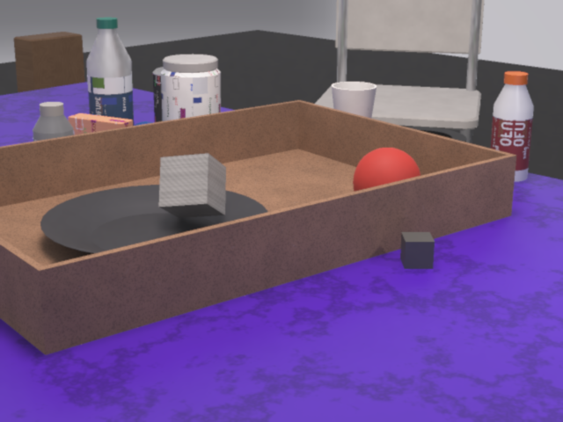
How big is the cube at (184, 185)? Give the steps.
Physical span ≈ 7.7 cm
Opposite edges: (159, 185), (225, 185)
Span in pixels = 225 - 159 = 66 px
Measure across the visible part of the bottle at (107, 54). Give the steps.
Physical span ≈ 13.9 cm
Opposite edges: (106, 17), (111, 116)
Span in pixels = √((111 - 106)² + (116 - 17)²) = 99 px
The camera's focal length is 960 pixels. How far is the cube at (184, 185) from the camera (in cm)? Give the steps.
Depth = focal length · physical span / span in pixels = 960 · 7.7 / 66 = 112.0 cm
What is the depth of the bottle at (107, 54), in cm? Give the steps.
Depth = focal length · physical span / span in pixels = 960 · 13.9 / 99 = 134.8 cm
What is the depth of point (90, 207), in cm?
110.7
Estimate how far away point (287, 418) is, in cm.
69.8
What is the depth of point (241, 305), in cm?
88.9
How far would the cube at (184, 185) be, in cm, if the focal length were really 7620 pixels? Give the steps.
Depth = focal length · physical span / span in pixels = 7620 · 7.7 / 66 = 889.0 cm
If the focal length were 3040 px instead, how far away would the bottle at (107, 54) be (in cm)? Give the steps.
Depth = focal length · physical span / span in pixels = 3040 · 13.9 / 99 = 426.8 cm
